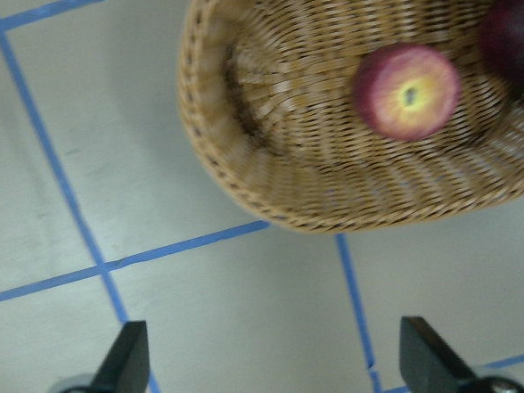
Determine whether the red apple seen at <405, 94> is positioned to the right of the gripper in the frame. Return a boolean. true
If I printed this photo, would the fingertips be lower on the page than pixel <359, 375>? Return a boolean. False.
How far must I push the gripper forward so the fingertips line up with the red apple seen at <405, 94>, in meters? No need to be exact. Estimated 0.15 m.
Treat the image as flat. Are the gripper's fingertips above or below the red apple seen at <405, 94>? In the image, the gripper's fingertips are below the red apple seen at <405, 94>.
